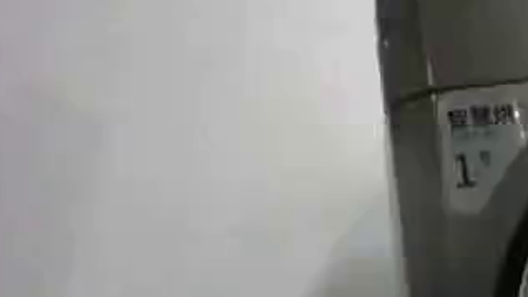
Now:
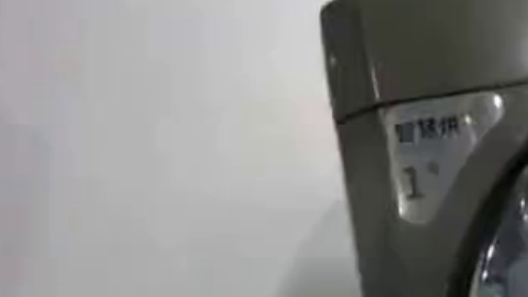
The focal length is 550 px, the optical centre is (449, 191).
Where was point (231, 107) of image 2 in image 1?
[277, 97]
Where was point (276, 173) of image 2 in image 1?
[318, 165]
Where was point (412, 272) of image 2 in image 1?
[458, 265]
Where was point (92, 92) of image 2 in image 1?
[145, 77]
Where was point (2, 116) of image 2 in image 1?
[60, 98]
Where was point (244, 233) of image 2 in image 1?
[284, 222]
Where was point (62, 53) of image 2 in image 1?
[119, 39]
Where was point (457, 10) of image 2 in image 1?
out of view
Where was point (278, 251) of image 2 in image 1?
[316, 242]
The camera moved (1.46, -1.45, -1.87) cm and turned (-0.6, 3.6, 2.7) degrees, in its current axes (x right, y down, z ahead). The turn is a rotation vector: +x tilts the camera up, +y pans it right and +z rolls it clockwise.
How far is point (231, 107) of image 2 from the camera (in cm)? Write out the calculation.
Match in image 1: (277, 97)
Lens distortion: small
With the camera's turn undone = (277, 97) rotated by (0.6, -3.6, -2.7) degrees = (233, 98)
Disparity in y = 98 - 107 = -9 px, too small to triangulate
Estimated depth ≈ 113.6 cm
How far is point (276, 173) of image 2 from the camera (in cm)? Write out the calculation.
Match in image 1: (318, 165)
Lens distortion: small
With the camera's turn undone = (318, 165) rotated by (0.6, -3.6, -2.7) degrees = (280, 166)
Disparity in y = 166 - 173 = -7 px, too small to triangulate
Estimated depth ≈ 112.5 cm
